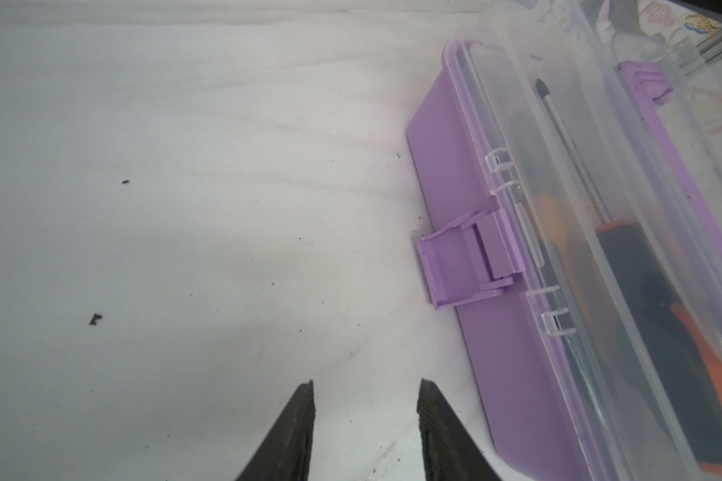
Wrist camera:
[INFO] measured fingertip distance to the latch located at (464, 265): 0.108 m
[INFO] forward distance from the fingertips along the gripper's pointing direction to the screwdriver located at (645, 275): 0.034 m
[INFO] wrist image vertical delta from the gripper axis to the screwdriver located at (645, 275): 0.024 m up
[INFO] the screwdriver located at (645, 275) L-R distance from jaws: 0.116 m right
